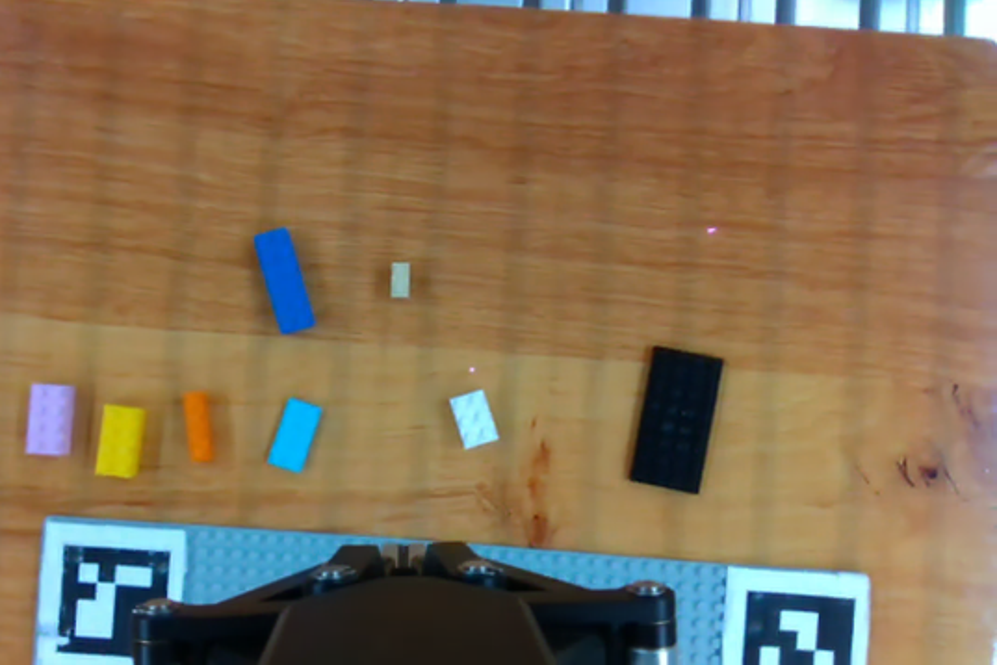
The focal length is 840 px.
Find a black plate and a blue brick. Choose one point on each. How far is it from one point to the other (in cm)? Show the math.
Black plate: pixel (676, 418), depth: about 39.1 cm
Blue brick: pixel (283, 283), depth: about 39.0 cm
Gap in the image plane: about 19.4 cm
Depth gap = 39.1 - 39.0 = 0.1 cm
Distance = sqrt(gap in the image plane^2 + depth gap^2) = sqrt(19.4^2 + 0.1^2) = 19.4 cm
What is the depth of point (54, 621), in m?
0.39
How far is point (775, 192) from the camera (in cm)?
39.7
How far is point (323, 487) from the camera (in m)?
0.40
